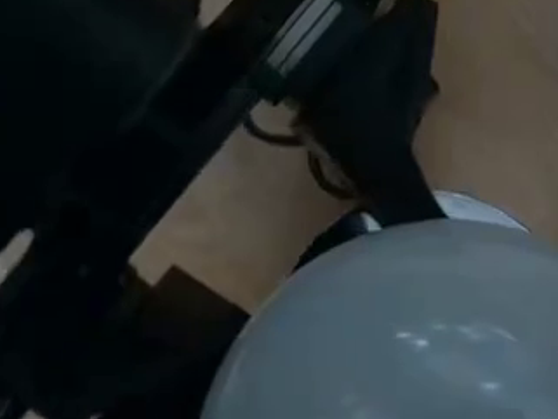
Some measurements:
How far are the spot at pixel column 529, row 49 and the bulb at column 465, row 392 from each other?
Answer:
Straight line: 16.1 centimetres.
How far are the spot at pixel column 369, row 127 and the spot at pixel column 277, row 53 from each other?
Answer:
Straight line: 2.4 centimetres.
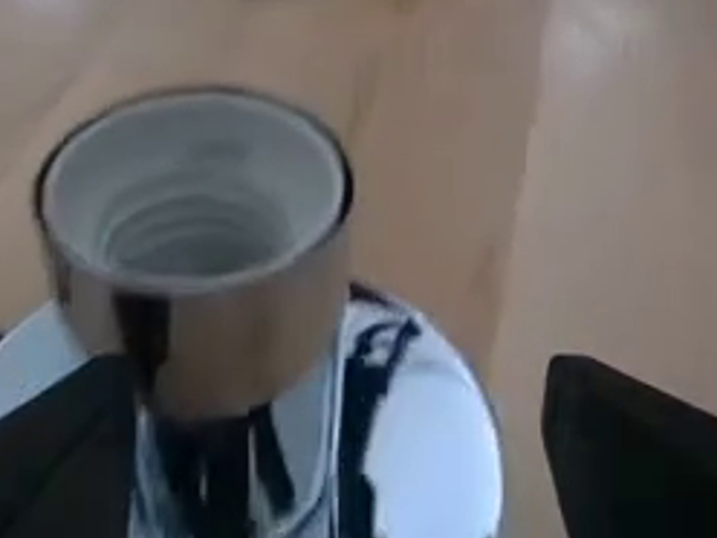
How far are the spot at pixel column 547, row 290 and the spot at pixel column 521, row 354 from each other?
Answer:
Straight line: 2.1 centimetres.
How far are the spot at pixel column 82, row 371 and the spot at pixel column 518, row 36 from each other?
Answer:
Straight line: 23.6 centimetres.
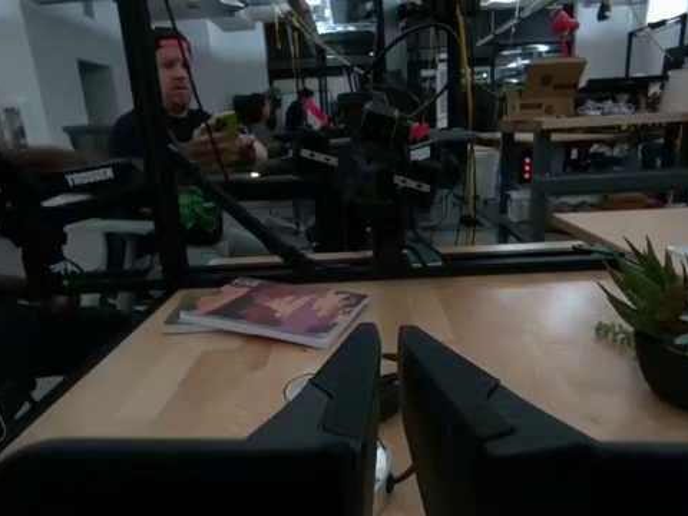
How far are the spot at pixel column 512, row 123 and the table at column 224, row 370 from each other?
Answer:
Straight line: 226.6 centimetres.
How far are the spot at pixel column 156, row 436 and the spot at pixel column 60, row 109 from each other?
Answer:
Straight line: 438.4 centimetres.
